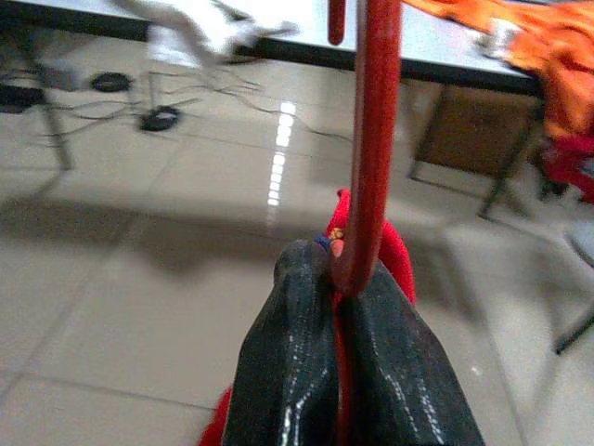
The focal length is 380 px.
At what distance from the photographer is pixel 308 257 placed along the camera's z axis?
0.256ft

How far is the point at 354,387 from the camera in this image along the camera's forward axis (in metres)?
0.060

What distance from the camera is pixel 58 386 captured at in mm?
768

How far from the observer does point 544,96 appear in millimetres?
480

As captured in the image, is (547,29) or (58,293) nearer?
(547,29)

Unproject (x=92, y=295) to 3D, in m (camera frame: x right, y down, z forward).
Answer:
(-0.514, 0.179, 0.928)

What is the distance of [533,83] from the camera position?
1.570 feet

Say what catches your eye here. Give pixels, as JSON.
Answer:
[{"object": "red hanger", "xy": [371, 140]}]

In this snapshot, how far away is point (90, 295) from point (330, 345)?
1024 millimetres

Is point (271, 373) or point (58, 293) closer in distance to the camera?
point (271, 373)

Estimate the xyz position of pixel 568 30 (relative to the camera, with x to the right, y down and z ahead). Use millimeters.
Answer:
(357, -256, 494)

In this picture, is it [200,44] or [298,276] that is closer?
[298,276]

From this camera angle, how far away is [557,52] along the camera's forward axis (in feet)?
1.540

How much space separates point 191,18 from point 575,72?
47.2 centimetres

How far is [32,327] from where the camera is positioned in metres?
0.841

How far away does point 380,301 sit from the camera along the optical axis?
0.066 meters

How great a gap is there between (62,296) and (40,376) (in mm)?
193

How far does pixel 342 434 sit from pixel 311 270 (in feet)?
0.093
